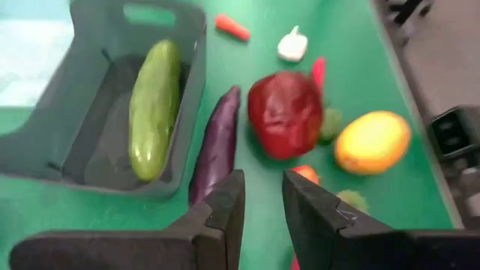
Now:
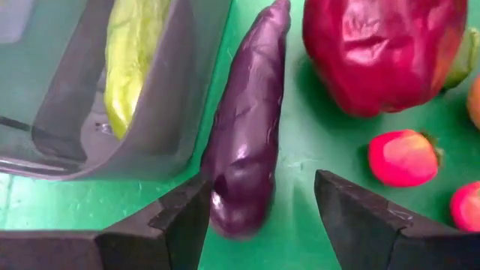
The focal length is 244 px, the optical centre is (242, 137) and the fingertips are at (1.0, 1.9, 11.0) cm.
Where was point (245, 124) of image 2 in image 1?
[215, 165]
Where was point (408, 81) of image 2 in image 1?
[295, 143]
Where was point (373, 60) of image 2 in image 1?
[279, 132]
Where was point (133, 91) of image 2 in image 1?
[148, 145]
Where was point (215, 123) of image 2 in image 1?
[197, 164]
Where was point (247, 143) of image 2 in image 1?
[215, 177]
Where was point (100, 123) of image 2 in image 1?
[113, 164]
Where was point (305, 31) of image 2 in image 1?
[247, 112]
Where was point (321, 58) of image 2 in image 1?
[256, 127]
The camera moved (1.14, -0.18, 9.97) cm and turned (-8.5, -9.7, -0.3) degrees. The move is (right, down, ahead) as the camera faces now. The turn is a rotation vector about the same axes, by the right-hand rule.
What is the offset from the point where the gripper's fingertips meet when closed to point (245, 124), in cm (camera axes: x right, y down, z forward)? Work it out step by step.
Match in image 1: (215, 165)
Lens distortion: small
Corrected for the turn = (215, 165) rotated by (8.5, 9.7, 0.3) degrees = (256, 129)
Disparity in x = 256 - 245 = 11 px
Pixels from centre = 256 - 242 = 14 px
Depth = (focal length * move right - pixels from centre * move ahead) / disparity = (244 * 1.14 - 14 * 9.97) / 11 = (278.16 - 139.58) / 11 = 138.58 / 11 = 12.6 cm
Right of the camera = (x - centre x) * depth / focal length = (245 - 242) * 12.6 / 244 = 0.2 cm
Down from the camera = (y - centre y) * depth / focal length = (124 - 137) * 12.6 / 244 = -0.7 cm
From the fingertips = (right, down, depth) - fingertips = (0.2, -0.7, 12.6) - (1.0, 1.9, 11.0) = (-0.8, -2.6, 1.6) cm
Is that point where the fingertips would close? no
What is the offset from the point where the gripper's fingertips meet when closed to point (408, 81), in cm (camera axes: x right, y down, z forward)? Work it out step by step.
Match in image 1: (295, 143)
Lens distortion: small
Corrected for the turn = (295, 143) rotated by (8.5, 9.7, 0.3) degrees = (341, 106)
Disparity in x = 341 - 408 = -67 px
Pixels from centre = 341 - 242 = 99 px
Depth = (focal length * move right - pixels from centre * move ahead) / disparity = (244 * 1.14 - 99 * 9.97) / (-67) = (278.16 - 987.03) / (-67) = -708.87 / (-67) = 10.6 cm
Right of the camera = (x - centre x) * depth / focal length = (408 - 242) * 10.6 / 244 = 7.2 cm
Down from the camera = (y - centre y) * depth / focal length = (81 - 137) * 10.6 / 244 = -2.4 cm
From the fingertips = (right, down, depth) - fingertips = (7.2, -2.4, 10.6) - (1.0, 1.9, 11.0) = (6.2, -4.3, -0.4) cm
Is that point where the fingertips would close? no
